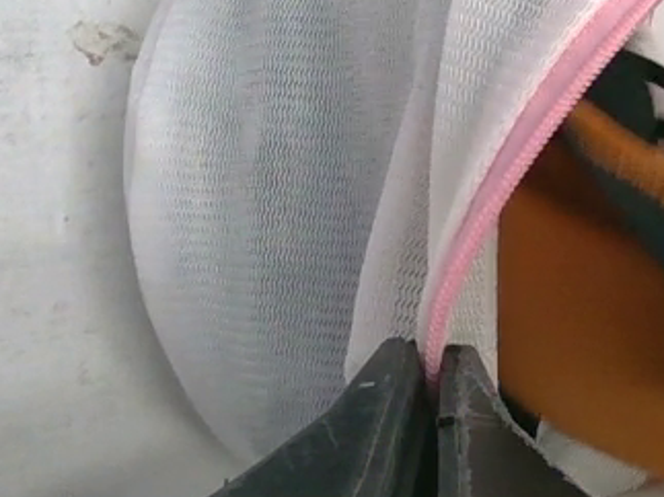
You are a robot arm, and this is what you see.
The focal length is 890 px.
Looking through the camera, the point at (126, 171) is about 20.5 cm away.
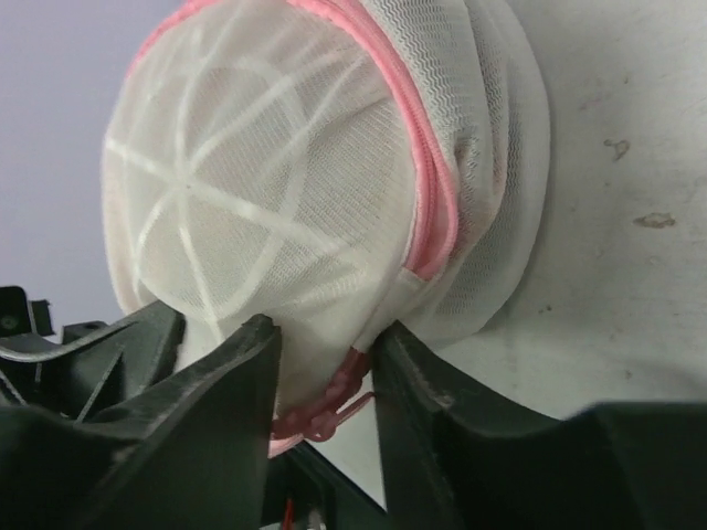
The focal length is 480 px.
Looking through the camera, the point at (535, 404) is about 17.8 cm away.
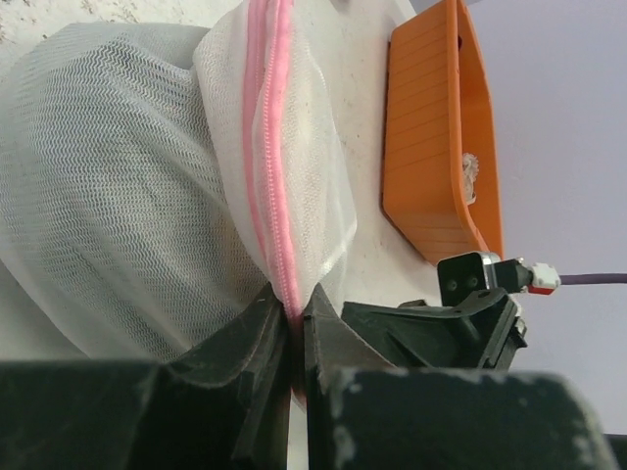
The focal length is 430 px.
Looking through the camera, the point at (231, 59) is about 12.5 cm away.
